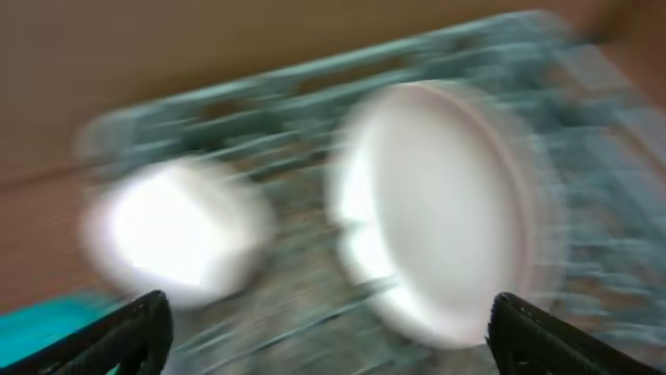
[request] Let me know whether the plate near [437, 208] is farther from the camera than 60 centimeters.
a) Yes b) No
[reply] b) No
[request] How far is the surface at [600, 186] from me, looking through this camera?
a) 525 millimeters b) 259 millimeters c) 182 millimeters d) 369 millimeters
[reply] d) 369 millimeters
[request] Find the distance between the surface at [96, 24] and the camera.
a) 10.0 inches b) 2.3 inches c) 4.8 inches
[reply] a) 10.0 inches
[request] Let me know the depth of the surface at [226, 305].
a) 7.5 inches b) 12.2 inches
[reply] b) 12.2 inches
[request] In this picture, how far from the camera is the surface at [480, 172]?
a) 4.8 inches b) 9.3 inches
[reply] b) 9.3 inches
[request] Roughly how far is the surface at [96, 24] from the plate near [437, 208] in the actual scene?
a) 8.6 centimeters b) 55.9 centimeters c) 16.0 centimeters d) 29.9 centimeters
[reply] d) 29.9 centimeters
